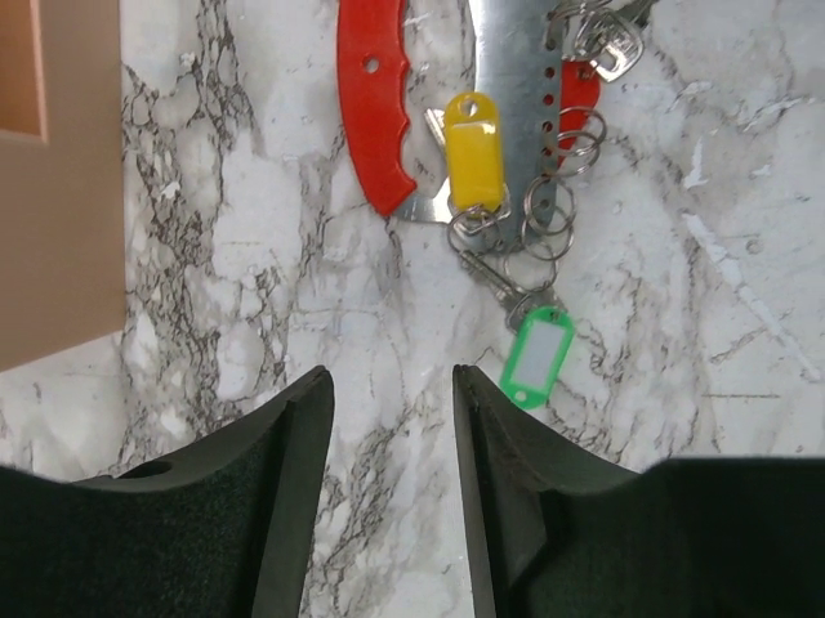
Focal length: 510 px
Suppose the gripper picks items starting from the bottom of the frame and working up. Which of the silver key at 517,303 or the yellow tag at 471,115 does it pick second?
the yellow tag

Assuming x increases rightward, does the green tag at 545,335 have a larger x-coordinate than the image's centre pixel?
yes

